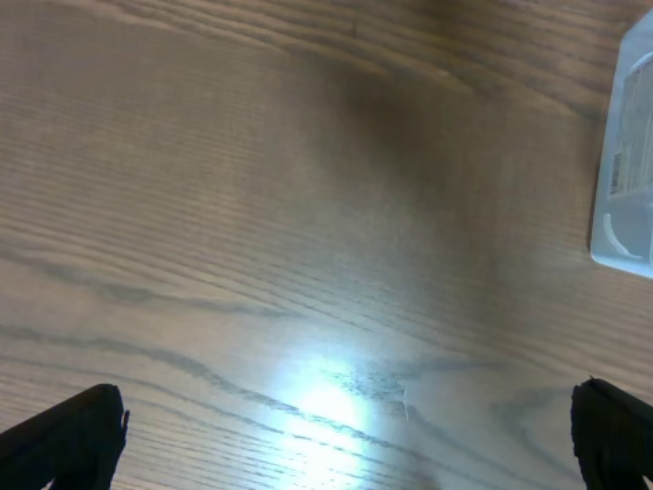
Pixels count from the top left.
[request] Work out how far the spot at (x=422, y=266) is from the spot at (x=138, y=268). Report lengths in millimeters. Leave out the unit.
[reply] 210
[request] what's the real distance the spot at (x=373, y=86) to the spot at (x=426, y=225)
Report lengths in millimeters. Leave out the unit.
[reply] 107
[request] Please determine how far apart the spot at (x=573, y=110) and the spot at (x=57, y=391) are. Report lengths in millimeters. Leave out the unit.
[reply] 433
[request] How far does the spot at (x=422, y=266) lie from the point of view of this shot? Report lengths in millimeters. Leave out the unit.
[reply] 314
